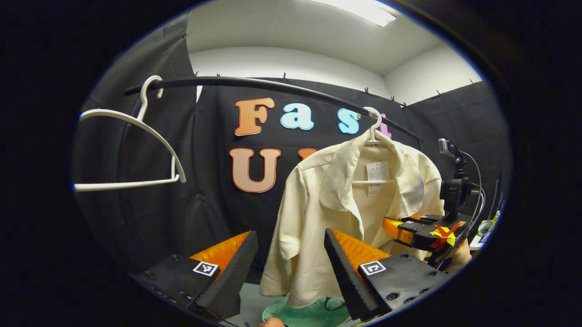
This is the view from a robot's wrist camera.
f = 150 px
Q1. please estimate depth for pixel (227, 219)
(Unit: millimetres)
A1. Close to 892 mm.

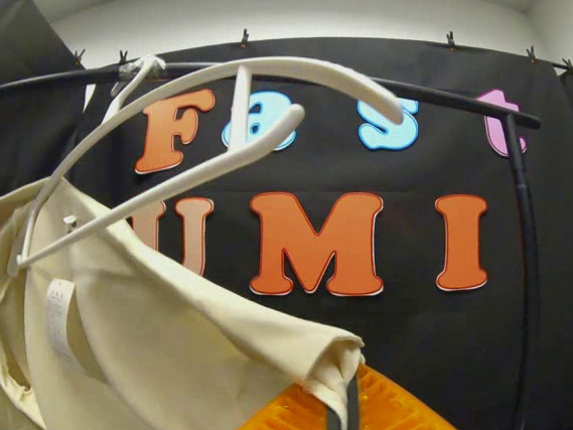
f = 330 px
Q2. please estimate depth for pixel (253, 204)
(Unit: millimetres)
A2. Close to 950 mm.

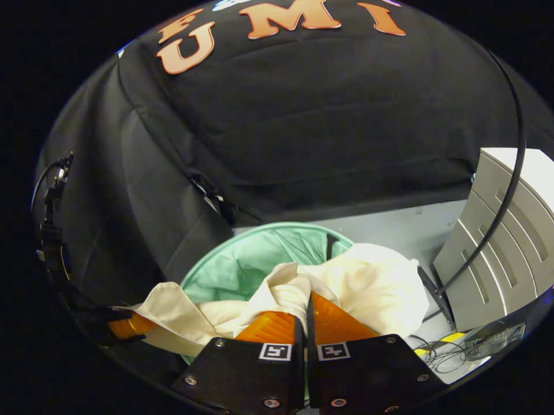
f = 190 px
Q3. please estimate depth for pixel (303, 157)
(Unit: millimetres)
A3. Close to 799 mm.

